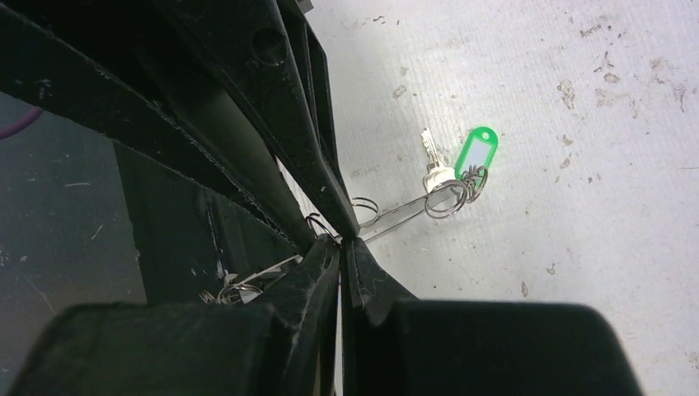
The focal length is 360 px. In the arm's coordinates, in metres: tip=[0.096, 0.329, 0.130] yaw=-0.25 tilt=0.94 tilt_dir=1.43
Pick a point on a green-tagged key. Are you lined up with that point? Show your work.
Green-tagged key: at (476, 156)
Spot straight below the gripper: (366, 230)
Gap right in the picture ≈ 0.084 m
Gap up in the picture ≈ 0.056 m
Picture right, in the arm's axes = (cos(yaw), sin(yaw)) = (cos(-0.25), sin(-0.25)) = (0.969, -0.247)
Picture up, in the arm's axes = (-sin(yaw), cos(yaw)) = (0.247, 0.969)
Move = gap right × picture right + gap up × picture up = 0.084 × (0.969, -0.247) + 0.056 × (0.247, 0.969) = (0.095, 0.034) m
Goal = tip + move = (0.096, 0.329) + (0.095, 0.034) = (0.191, 0.363) m
Length of the move = √(0.095² + 0.034²) = 0.101 m
Lined up (within 0.02 m)? 0.101 ≥ 0.02, so no
